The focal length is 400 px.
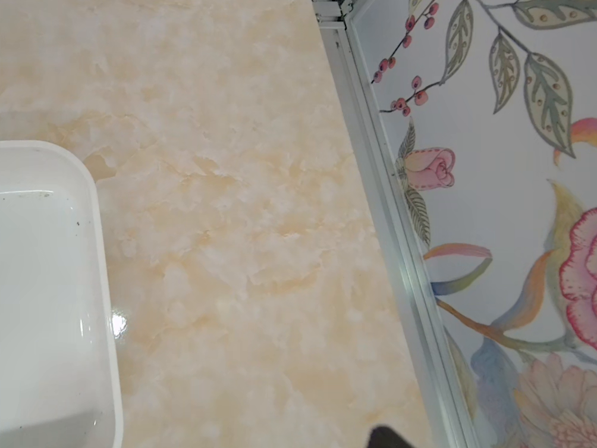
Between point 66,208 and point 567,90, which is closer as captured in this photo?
point 66,208

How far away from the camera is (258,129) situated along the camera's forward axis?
44.1 centimetres

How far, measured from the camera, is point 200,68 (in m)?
0.430

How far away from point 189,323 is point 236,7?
347 mm

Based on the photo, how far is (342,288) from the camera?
0.432 m

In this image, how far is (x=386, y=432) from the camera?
0.097 metres

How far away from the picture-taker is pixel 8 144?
0.839ft

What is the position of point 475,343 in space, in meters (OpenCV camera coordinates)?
(0.178, 0.120, 0.502)

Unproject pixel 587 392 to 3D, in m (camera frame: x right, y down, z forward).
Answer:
(0.227, 0.132, 0.419)

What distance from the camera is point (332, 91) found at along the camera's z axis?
1.642 feet

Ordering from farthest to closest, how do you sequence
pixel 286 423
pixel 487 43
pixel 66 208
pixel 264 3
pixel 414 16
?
pixel 414 16
pixel 264 3
pixel 487 43
pixel 286 423
pixel 66 208

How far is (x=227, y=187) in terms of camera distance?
405 millimetres

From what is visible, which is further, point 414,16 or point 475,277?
point 414,16

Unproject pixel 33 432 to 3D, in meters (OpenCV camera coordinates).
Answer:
(-0.203, 0.153, 0.265)

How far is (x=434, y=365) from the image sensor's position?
49.6 cm

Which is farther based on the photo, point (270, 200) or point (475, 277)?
point (475, 277)

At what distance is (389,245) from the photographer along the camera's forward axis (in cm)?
49.0

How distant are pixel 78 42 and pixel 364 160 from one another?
0.344m

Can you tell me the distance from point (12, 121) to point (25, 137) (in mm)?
19

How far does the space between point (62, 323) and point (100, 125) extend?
0.599 feet

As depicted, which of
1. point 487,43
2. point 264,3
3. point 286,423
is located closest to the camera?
point 286,423

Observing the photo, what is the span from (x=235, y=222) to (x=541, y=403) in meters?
0.322

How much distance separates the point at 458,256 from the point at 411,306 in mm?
74
